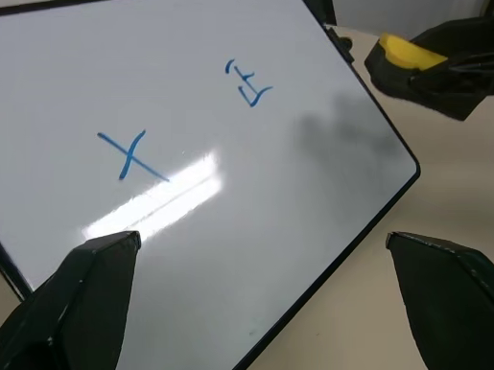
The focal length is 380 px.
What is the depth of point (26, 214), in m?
0.150
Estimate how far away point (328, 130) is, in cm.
26.6
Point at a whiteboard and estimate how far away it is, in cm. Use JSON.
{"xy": [53, 86], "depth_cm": 17.5}
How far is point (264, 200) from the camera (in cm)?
21.3
